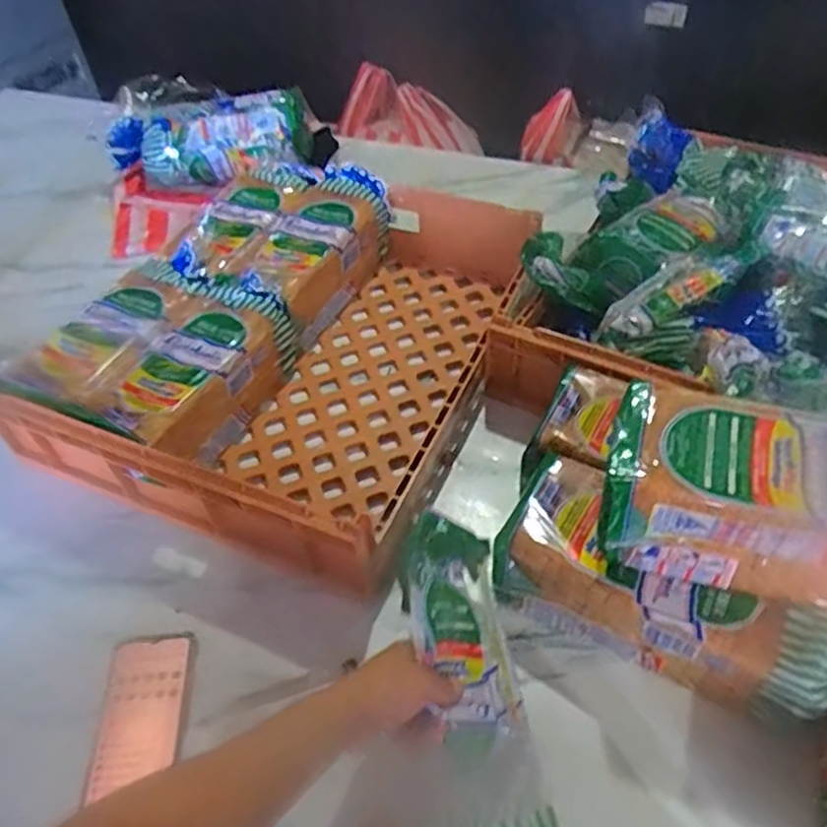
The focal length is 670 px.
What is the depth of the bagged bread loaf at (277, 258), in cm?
93.0
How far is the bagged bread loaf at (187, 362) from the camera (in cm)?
78.5
